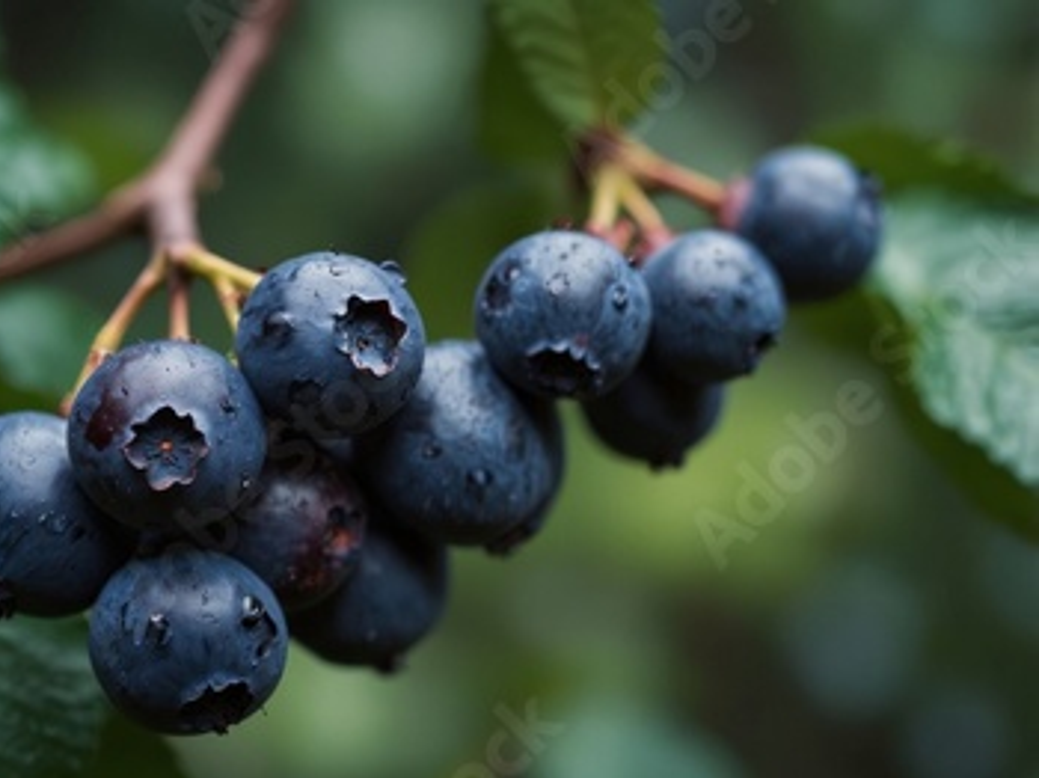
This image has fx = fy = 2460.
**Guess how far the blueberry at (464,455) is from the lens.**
0.169 m

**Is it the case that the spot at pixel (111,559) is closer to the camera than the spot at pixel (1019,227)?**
yes

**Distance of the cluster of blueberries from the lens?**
0.173 m

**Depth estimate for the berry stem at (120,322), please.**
0.176 m

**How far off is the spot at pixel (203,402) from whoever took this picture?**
0.158 m

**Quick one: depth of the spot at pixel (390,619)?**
0.174 m

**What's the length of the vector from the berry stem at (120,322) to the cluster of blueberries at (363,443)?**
0.020 m

